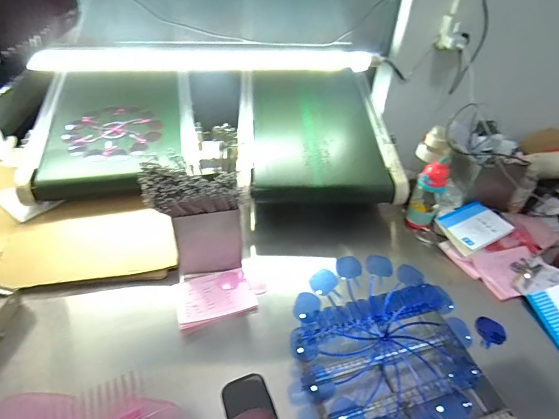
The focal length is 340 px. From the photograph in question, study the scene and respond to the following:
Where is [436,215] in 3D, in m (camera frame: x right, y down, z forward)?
(0.456, 0.018, 0.985)

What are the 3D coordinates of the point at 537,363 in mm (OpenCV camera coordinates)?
(1055, 631, 1385)

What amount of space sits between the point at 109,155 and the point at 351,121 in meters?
0.759

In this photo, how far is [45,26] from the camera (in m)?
1.391

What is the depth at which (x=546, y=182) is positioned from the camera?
1074 mm

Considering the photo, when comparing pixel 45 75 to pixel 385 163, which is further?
pixel 45 75

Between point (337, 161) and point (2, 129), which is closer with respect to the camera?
point (337, 161)

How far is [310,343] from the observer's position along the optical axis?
2.099 ft

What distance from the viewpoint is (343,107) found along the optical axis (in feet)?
3.755

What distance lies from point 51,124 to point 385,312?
1109 mm

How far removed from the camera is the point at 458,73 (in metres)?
1.011

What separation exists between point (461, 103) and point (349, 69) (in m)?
0.379

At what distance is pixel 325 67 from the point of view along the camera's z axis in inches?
47.75

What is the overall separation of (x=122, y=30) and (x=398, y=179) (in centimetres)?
141.2

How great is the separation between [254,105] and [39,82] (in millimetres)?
763

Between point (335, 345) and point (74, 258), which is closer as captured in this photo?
point (335, 345)

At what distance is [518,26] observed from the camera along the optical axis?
1.042 meters

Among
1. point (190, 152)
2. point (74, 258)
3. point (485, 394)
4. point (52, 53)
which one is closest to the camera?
point (485, 394)

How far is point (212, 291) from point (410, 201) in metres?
0.626

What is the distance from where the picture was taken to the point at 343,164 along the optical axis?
103.2cm

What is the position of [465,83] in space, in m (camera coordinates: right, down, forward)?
(0.550, -0.371, 0.997)

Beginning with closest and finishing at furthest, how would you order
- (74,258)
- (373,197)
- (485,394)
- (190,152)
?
(485,394), (74,258), (373,197), (190,152)

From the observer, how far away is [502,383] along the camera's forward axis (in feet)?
4.864
